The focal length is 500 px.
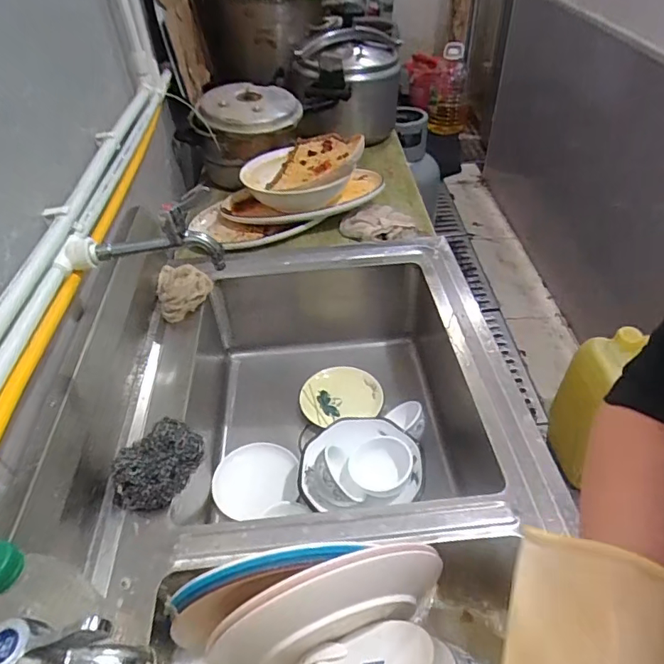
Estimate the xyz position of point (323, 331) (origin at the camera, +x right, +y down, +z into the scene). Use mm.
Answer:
(-18, -1, 1093)

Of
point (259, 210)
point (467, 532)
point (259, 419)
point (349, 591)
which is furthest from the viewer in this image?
point (259, 210)

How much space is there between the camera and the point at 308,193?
1.113 m

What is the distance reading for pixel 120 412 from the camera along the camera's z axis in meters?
0.681

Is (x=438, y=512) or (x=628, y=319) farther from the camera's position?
(x=628, y=319)

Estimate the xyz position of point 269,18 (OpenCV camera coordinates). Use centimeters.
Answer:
(-19.3, -97.3, 155.7)

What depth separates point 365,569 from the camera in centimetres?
48.8

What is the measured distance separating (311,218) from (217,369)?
0.404 m

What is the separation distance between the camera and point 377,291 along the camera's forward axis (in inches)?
40.80

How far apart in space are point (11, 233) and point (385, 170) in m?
1.114

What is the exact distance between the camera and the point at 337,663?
50.8 centimetres

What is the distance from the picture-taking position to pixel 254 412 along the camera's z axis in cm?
98.8

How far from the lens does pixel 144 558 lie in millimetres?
564

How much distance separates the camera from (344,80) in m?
1.502

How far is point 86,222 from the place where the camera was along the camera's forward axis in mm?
676

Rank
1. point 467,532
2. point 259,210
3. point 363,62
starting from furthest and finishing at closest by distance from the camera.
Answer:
point 363,62, point 259,210, point 467,532

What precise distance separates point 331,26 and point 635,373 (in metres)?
1.554

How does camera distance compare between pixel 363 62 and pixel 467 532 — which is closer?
pixel 467 532

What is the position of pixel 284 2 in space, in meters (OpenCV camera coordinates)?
(-0.142, -0.989, 1.509)

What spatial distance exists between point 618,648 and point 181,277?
31.79 inches

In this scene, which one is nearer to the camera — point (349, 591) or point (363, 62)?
point (349, 591)

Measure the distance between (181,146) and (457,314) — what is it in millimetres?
910

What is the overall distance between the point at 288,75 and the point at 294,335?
946 millimetres
